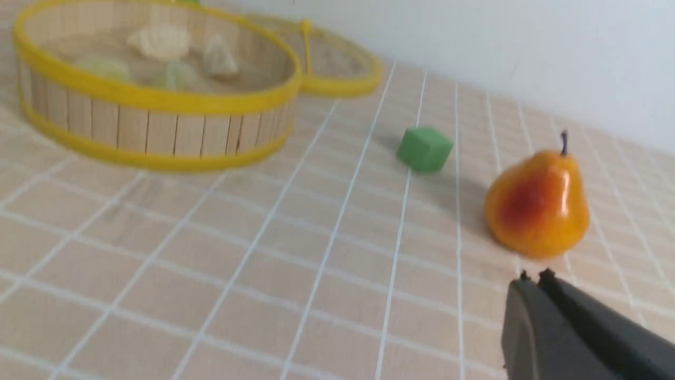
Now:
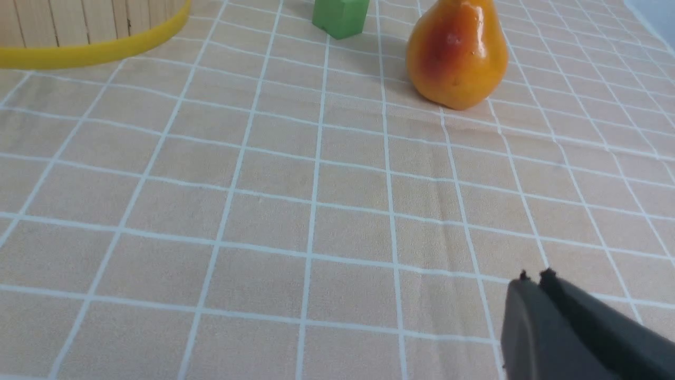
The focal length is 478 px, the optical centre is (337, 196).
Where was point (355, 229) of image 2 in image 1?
[424, 372]
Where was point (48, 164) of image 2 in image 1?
[146, 261]
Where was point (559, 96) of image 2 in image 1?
[639, 257]
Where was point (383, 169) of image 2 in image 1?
[454, 307]
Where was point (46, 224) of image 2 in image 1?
[134, 320]
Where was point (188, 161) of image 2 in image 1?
[270, 275]
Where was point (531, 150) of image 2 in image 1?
hidden
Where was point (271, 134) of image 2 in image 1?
[349, 258]
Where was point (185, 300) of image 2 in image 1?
out of view
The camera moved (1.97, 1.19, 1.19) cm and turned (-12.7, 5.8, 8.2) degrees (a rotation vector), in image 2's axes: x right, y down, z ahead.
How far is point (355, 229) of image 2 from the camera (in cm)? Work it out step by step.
Match in image 1: (424, 372)
Lens distortion: small
Corrected for the turn = (424, 372) rotated by (12.7, -5.8, -8.2) degrees = (387, 248)
Parallax in x = 387 − 355 = 32 px
Pixels from centre = 387 − 337 = 50 px
Depth = (focal length × move right − pixels from centre × move ahead) ÷ parallax = (478 × 1.97 − 50 × 1.19) ÷ 32 = (941.66 − 59.5) ÷ 32 = 882.16 ÷ 32 = 27.6 cm
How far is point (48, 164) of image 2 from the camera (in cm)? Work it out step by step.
Match in image 1: (146, 261)
Lens distortion: small
Corrected for the turn = (146, 261) rotated by (12.7, -5.8, -8.2) degrees = (94, 186)
Parallax in x = 94 − 48 = 46 px
Pixels from centre = 94 − 337 = -243 px
Depth = (focal length × move right − pixels from centre × move ahead) ÷ parallax = (478 × 1.97 − (-243) × 1.19) ÷ 46 = (941.66 − (-289.17)) ÷ 46 = 1230.83 ÷ 46 = 26.8 cm
